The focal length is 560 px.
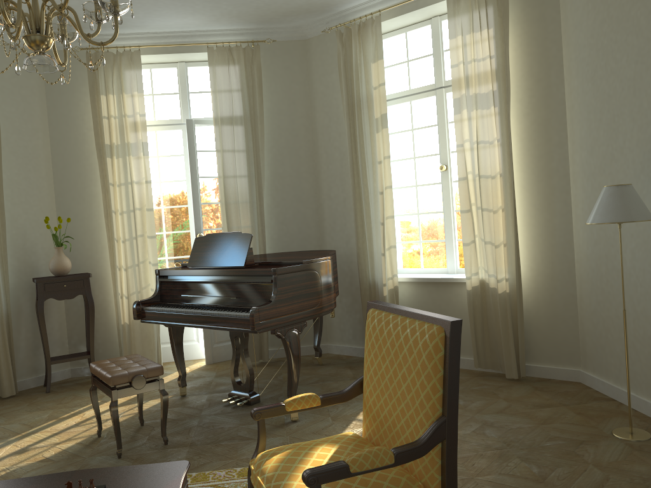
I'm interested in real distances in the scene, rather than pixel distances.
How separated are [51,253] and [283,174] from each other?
2.59 metres

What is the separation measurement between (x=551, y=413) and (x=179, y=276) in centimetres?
311

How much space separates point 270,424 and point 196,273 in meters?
1.34

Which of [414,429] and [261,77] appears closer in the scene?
[414,429]

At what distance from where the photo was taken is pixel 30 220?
5.81 metres

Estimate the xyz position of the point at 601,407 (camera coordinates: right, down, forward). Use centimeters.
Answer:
(196, 116, 401)

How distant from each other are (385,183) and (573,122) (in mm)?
1752

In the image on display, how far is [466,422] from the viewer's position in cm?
390

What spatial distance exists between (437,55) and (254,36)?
6.56 ft

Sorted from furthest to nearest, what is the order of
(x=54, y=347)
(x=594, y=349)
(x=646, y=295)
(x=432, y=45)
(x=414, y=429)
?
(x=54, y=347) → (x=432, y=45) → (x=594, y=349) → (x=646, y=295) → (x=414, y=429)

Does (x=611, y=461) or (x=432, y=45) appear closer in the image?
(x=611, y=461)

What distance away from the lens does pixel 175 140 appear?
6.42 metres

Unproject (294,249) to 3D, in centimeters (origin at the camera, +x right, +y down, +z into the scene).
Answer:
(-35, 6, 627)

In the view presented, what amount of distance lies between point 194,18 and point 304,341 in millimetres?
3585

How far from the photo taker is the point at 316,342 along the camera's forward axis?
5790 mm

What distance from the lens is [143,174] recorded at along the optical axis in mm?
5992

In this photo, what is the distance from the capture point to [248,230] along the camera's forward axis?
239 inches

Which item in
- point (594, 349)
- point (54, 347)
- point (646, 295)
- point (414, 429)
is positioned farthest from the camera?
point (54, 347)

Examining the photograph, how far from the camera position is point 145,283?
6.03 m

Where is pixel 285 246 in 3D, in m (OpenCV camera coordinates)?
(-0.45, 0.03, 6.26)

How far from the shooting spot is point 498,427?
377 centimetres

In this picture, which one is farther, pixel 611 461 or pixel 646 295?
pixel 646 295

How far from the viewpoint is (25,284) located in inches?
226
